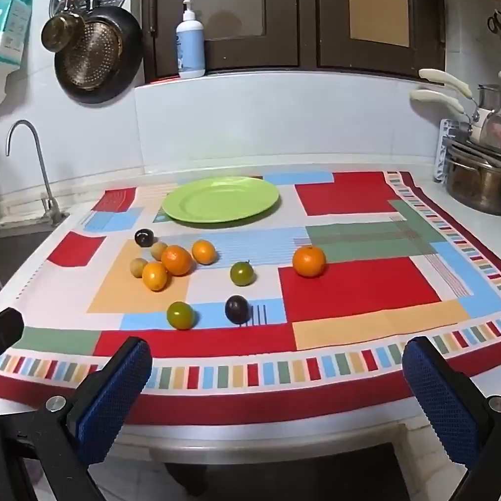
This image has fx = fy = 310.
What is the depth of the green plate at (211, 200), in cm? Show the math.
Actual size ≈ 21.9 cm
Opposite edges: (162, 205), (278, 194)
Apparent size = sqrt((278 - 162)^2 + (205 - 194)^2) = 117 px
Distance = focal length * actual size / apparent size = 310 * 21.9 / 117 = 58.0 cm
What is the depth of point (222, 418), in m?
0.213
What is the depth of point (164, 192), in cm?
62.7
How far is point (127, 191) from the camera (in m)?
0.628
